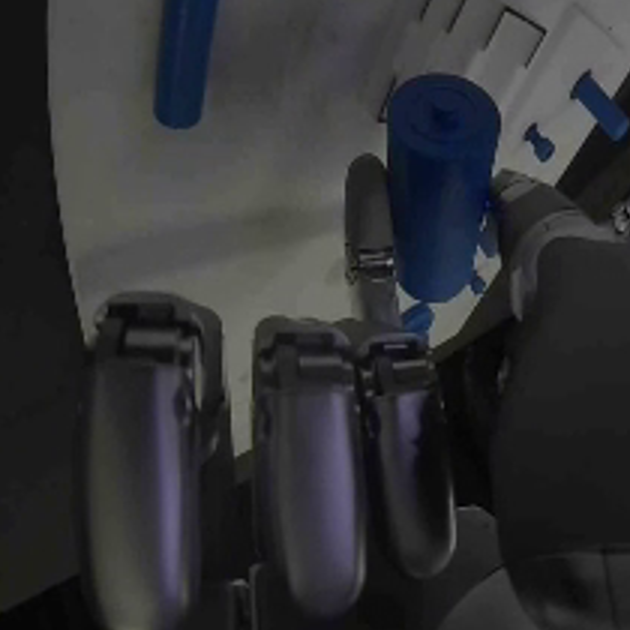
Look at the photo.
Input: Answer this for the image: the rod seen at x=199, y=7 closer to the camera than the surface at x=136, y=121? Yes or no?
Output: Yes.
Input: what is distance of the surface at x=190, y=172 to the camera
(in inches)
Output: 5.6 inches.
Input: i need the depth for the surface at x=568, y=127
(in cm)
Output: 25.8 centimetres.
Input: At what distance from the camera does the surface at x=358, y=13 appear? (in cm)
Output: 12.7 centimetres.
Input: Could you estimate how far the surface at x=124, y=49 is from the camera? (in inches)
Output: 4.0 inches.
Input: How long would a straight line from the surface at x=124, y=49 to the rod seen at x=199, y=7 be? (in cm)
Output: 2.8 centimetres.
